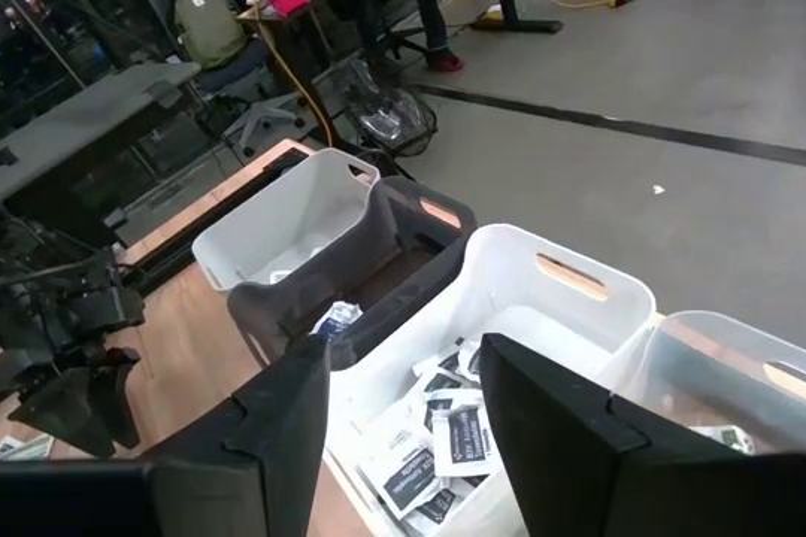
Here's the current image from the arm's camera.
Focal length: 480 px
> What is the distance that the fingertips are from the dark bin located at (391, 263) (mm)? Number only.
382
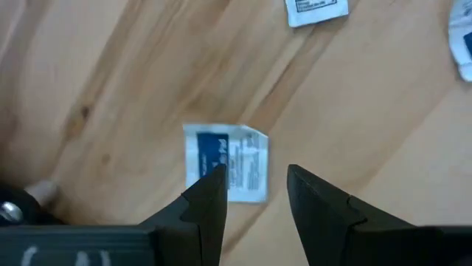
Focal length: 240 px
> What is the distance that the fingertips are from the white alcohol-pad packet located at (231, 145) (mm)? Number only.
46
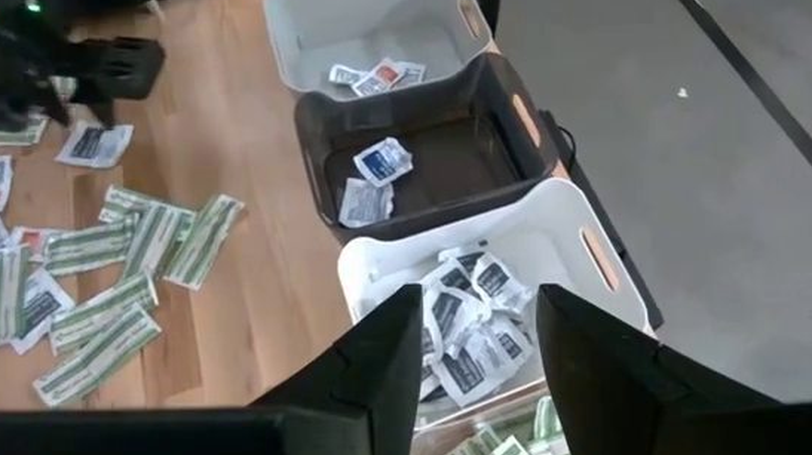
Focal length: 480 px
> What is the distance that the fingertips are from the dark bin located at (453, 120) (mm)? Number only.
401
